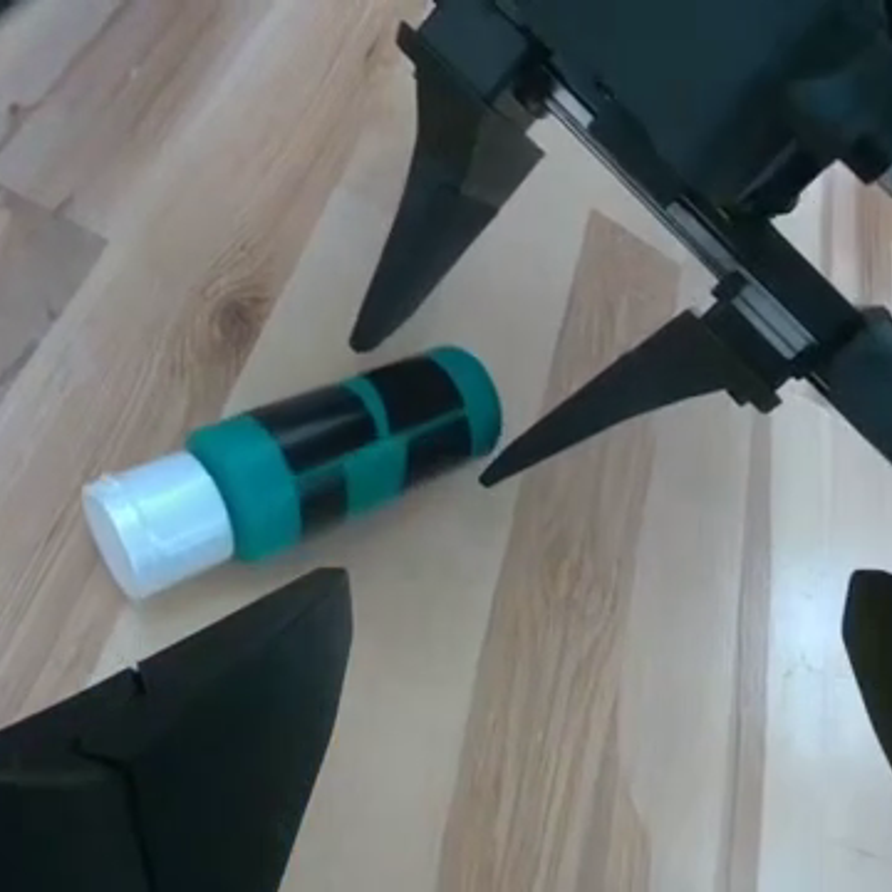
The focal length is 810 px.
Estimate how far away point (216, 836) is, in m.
0.070
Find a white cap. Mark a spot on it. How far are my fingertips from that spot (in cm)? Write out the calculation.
Where the fingertips would meet: at (617, 594), depth: about 11.0 cm
White cap: at (154, 506), depth: about 16.7 cm
Forward = object depth - fingertip depth = 16.7 - 11.0 = 5.7 cm
Right of the fingertips: about -9.1 cm
Down from the fingertips: about -0.8 cm
Total distance = sqrt(forward^2 + right^2 + down^2) = sqrt(5.7^2 + (-9.1)^2 + (-0.8)^2) = 10.8 cm
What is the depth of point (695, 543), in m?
0.278
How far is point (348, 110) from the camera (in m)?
0.269
